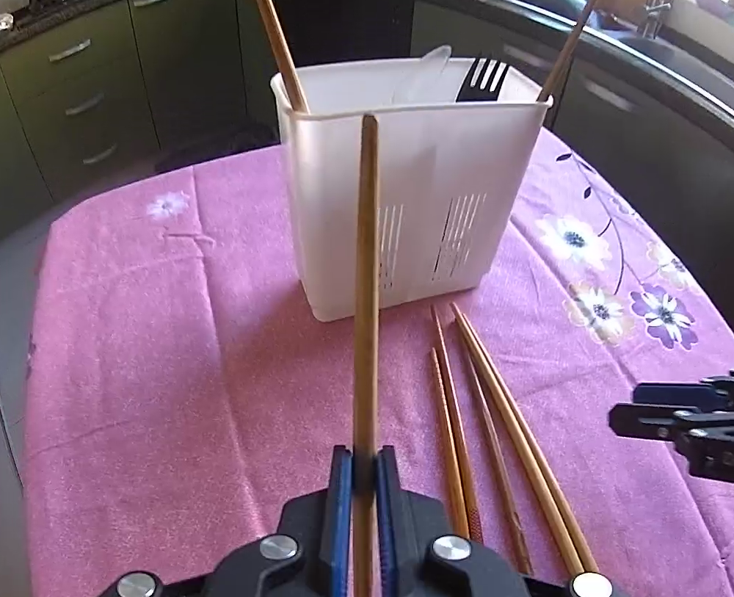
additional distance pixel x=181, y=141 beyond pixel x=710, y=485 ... 142 centimetres.
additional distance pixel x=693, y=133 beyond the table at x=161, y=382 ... 29 centimetres.
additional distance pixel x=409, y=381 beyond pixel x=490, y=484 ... 4 centimetres.
